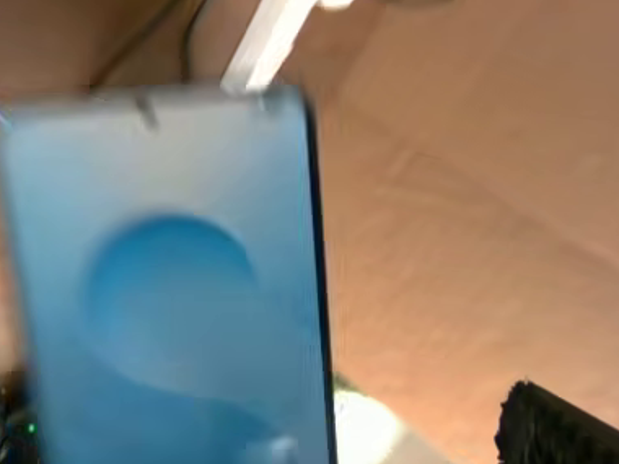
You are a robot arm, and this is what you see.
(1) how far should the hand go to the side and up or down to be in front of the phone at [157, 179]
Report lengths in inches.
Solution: left 0.8 inches, up 1.1 inches
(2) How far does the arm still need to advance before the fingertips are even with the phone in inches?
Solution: 1.5 inches
